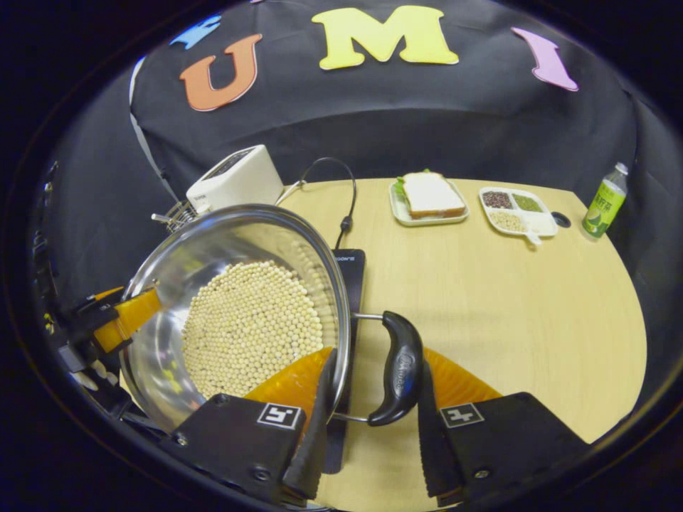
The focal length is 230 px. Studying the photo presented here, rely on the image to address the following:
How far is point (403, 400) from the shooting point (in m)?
0.093

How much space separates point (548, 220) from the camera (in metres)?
0.317

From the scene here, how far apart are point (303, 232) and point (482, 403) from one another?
185mm

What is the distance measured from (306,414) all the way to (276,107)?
71.7cm

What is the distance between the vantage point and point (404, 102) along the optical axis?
1.470ft

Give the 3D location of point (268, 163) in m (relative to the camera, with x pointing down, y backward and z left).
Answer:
(-0.260, -0.509, 0.187)

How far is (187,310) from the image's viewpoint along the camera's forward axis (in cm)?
24.3

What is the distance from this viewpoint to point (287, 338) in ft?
0.680

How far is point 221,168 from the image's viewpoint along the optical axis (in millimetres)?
455

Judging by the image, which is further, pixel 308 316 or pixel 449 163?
pixel 449 163

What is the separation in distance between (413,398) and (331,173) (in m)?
0.635

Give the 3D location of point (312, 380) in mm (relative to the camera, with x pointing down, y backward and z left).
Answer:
(71, -100, 17)

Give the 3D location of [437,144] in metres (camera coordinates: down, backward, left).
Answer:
(-0.353, -0.520, -0.251)

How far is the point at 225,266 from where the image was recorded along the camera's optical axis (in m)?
0.267

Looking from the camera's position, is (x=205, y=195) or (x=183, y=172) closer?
(x=205, y=195)

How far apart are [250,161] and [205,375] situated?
1.463 ft

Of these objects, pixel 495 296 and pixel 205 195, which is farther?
pixel 205 195

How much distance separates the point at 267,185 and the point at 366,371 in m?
0.489

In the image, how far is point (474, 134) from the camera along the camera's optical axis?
1.519ft

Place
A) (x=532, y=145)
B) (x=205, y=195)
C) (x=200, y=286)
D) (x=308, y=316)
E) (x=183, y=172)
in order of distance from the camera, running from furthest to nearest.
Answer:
(x=183, y=172)
(x=532, y=145)
(x=205, y=195)
(x=200, y=286)
(x=308, y=316)

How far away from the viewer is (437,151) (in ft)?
1.762

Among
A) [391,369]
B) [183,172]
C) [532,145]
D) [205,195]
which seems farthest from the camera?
[183,172]

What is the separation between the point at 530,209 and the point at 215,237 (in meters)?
0.559
